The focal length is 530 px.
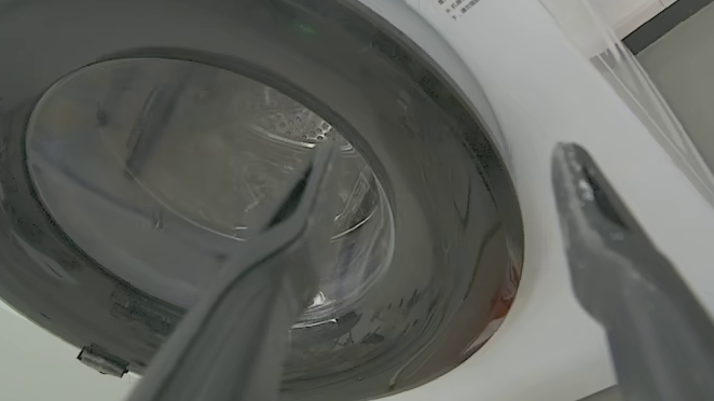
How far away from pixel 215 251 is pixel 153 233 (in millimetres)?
62

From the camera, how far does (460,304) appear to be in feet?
1.502

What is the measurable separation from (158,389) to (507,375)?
2.011 ft

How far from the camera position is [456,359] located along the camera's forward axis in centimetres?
51.3

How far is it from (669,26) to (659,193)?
2.330ft

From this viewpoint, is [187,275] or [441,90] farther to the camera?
[187,275]

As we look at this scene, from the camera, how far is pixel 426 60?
30.9cm

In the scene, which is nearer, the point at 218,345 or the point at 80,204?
the point at 218,345

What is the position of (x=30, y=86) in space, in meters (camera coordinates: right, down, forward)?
(-0.230, -0.082, 0.404)

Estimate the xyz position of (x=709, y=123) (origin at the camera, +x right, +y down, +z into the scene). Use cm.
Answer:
(53.4, -11.3, 73.5)

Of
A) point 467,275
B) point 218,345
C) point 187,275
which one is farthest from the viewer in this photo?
point 187,275

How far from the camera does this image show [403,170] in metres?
0.379

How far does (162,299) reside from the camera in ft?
1.935

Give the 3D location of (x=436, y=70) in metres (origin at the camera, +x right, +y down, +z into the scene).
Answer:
(0.047, -0.078, 0.311)

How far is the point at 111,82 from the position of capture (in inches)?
17.50

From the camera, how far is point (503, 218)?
0.378 metres

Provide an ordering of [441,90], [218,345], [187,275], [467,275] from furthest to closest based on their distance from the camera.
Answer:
1. [187,275]
2. [467,275]
3. [441,90]
4. [218,345]

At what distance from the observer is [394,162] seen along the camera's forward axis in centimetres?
37.6

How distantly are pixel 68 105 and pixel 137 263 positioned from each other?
0.192 metres

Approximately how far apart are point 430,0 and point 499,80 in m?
0.077

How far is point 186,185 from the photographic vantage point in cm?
55.6

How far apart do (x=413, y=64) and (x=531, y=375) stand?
45.3 cm

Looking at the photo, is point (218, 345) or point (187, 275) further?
point (187, 275)
